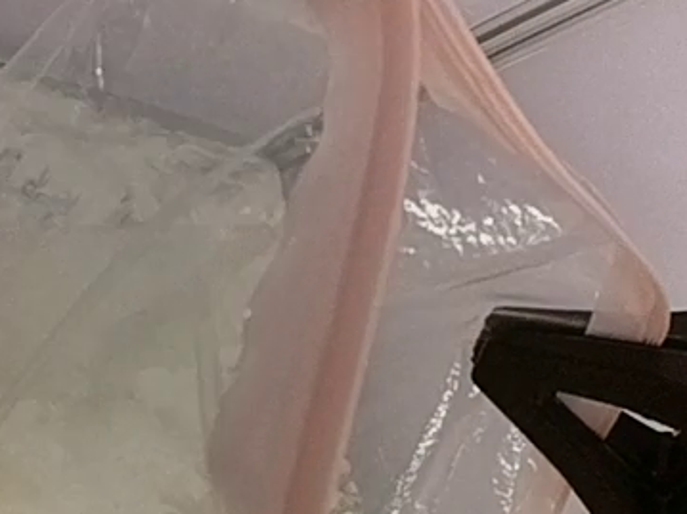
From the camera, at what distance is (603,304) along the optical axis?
0.127 meters

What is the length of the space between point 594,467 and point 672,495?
22 mm

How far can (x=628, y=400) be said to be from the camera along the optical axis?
0.117 metres

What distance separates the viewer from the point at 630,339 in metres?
0.123

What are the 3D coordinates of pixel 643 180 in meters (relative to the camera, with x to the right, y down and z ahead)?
(0.268, -0.073, 0.536)

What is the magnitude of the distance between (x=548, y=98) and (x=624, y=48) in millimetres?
91

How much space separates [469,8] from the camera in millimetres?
577

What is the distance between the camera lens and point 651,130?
536 millimetres

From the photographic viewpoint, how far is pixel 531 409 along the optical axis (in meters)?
0.133

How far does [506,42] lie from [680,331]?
1.772 ft

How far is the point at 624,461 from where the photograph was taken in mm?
136

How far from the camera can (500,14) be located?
1.946 feet

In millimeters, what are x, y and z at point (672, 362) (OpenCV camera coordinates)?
(65, 19, 115)

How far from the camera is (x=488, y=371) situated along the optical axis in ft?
0.444

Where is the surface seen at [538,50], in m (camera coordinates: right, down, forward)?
(0.194, -0.206, 0.603)
